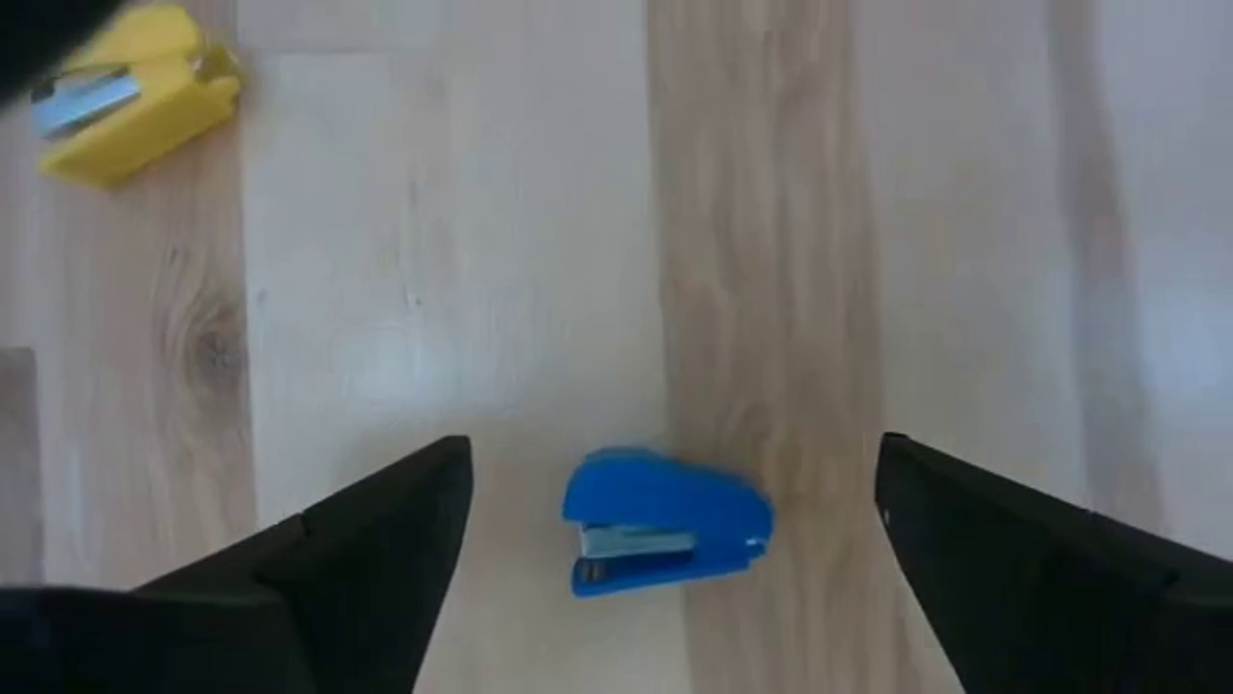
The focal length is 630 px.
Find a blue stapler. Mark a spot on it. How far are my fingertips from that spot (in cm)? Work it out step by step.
Where the fingertips would meet: pixel (678, 462), depth ≈ 11.0 cm
Blue stapler: pixel (675, 519), depth ≈ 11.4 cm
Ahead = object depth - fingertip depth = 11.4 - 11.0 = 0.4 cm
Right of the fingertips ≈ 0.0 cm
Down from the fingertips ≈ 1.1 cm
Distance = √(ahead² + right² + down²) = √(0.4² + 0.0² + 1.1²) = 1.2 cm
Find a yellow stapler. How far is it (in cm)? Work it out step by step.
Location: (143, 87)
Opposite edges: (49, 140), (213, 43)
Size in the image = √((213 - 49)² + (140 - 43)²) = 191 px
Physical size ≈ 3.6 cm
Distance = focal length × physical size / size in the image = 630 × 3.6 / 191 = 11.9 cm
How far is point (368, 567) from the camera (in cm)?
7.2
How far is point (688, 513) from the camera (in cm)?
11.4
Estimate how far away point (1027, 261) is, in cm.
13.5
